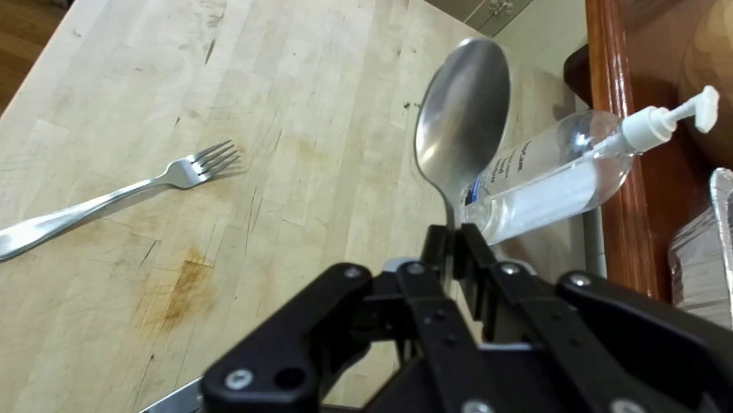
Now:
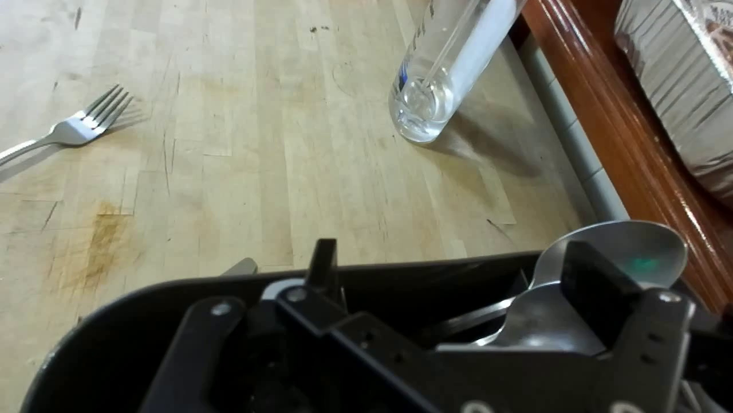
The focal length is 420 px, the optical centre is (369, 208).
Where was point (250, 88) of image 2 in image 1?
[337, 158]
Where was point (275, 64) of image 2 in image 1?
[364, 137]
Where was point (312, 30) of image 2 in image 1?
[406, 105]
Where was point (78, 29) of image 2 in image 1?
[207, 63]
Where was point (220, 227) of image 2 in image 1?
[279, 295]
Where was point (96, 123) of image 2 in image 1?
[203, 169]
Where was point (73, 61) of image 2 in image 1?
[196, 97]
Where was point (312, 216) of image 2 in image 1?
hidden
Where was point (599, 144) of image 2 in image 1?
hidden
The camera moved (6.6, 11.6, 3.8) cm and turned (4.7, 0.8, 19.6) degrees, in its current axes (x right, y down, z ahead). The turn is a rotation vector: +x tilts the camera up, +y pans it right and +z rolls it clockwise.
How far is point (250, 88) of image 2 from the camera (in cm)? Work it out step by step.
In image 1: (337, 158)
Lens distortion: small
With the camera's turn undone = (337, 158) rotated by (-4.7, -0.8, -19.6) degrees = (322, 207)
Disparity in y = 207 − 88 = 119 px
Pixels from centre = 207 − 208 = -1 px
Depth = (focal length × move down − pixels from centre × move ahead) / disparity = (420 × 11.6 − (-1) × 3.8) / 119 = (4872 − (-3.8)) / 119 = 4875.8 / 119 = 41.0 cm
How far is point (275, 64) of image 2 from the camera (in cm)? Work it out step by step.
In image 1: (364, 137)
Lens distortion: small
With the camera's turn undone = (364, 137) rotated by (-4.7, -0.8, -19.6) degrees = (341, 178)
Disparity in y = 178 − 64 = 114 px
Pixels from centre = 178 − 208 = -30 px
Depth = (focal length × move down − pixels from centre × move ahead) / disparity = (420 × 11.6 − (-30) × 3.8) / 114 = (4872 − (-114)) / 114 = 4986 / 114 = 43.7 cm
